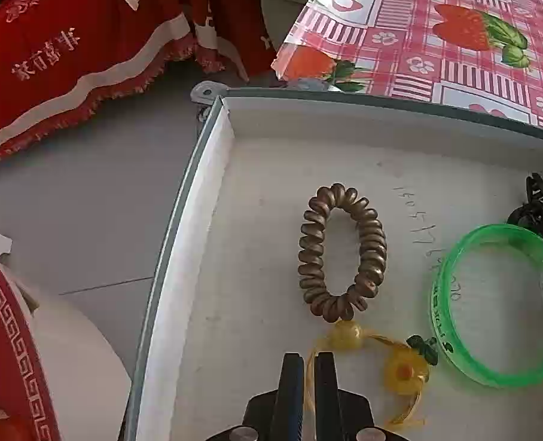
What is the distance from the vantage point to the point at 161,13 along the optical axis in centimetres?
72.3

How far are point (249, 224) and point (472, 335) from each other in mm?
117

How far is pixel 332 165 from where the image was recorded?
0.620ft

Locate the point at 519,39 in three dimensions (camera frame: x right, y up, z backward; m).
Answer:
(0.203, 0.165, -0.237)

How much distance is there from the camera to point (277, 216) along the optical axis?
18.1 centimetres

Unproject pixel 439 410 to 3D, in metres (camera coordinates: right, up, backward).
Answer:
(0.069, -0.078, -0.127)

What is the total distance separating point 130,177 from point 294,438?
926 mm

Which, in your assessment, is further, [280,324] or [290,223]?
[290,223]

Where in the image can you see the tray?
[212, 172]

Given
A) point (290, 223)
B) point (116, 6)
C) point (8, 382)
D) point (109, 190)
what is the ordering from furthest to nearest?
point (109, 190) > point (116, 6) > point (8, 382) > point (290, 223)

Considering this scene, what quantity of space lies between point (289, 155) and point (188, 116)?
842 millimetres

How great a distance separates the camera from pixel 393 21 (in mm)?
256

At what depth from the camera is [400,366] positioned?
0.13 meters

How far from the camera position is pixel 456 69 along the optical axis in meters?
0.22

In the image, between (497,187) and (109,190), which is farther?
(109,190)

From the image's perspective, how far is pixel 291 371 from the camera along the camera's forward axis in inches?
3.98

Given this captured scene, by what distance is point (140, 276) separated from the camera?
2.579ft

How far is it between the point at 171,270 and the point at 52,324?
0.46 m
